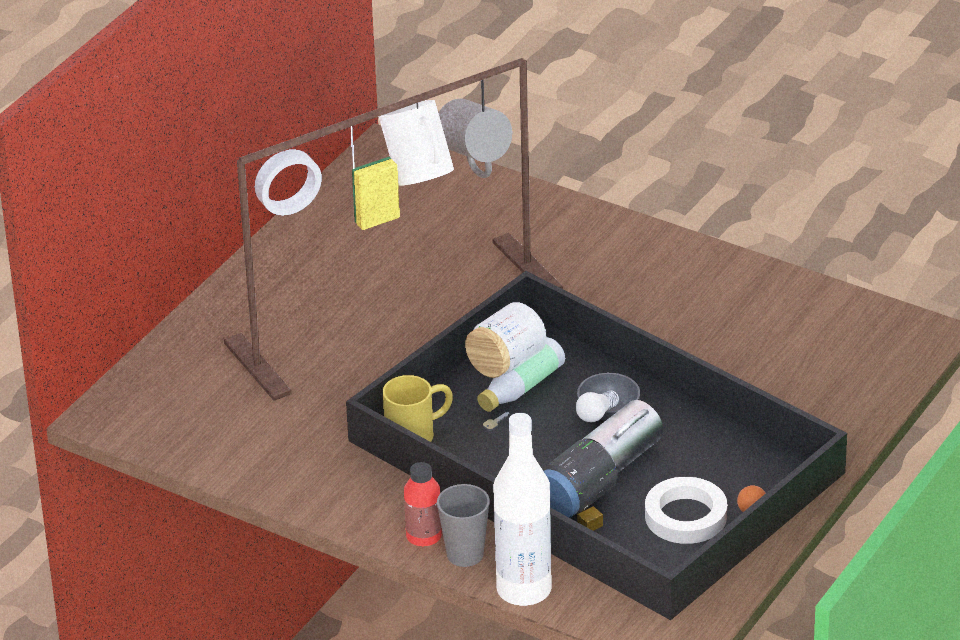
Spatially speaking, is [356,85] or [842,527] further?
[842,527]

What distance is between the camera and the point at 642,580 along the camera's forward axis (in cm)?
498.2

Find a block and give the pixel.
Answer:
(590, 518)

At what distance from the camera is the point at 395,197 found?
17.576 feet

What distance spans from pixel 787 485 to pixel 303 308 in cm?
87.1

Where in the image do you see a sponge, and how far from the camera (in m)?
(375, 193), 5.333 m

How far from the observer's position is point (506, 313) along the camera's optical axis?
17.426 feet

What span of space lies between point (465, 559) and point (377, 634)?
3.994 feet

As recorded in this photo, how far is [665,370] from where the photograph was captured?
5.362 meters

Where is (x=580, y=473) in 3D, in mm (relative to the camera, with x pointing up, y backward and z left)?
(-215, -5104, -141)

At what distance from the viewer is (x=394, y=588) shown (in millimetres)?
6350

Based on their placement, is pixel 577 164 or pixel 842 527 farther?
pixel 577 164

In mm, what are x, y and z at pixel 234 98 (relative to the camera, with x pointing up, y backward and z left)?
(336, -5516, 372)

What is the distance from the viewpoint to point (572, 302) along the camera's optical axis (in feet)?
17.821

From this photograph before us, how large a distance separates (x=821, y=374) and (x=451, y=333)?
55.1 centimetres

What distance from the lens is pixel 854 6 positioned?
775.0cm

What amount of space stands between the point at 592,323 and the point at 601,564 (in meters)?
0.517

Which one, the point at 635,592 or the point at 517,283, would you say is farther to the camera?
the point at 517,283

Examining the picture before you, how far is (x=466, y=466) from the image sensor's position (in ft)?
16.844
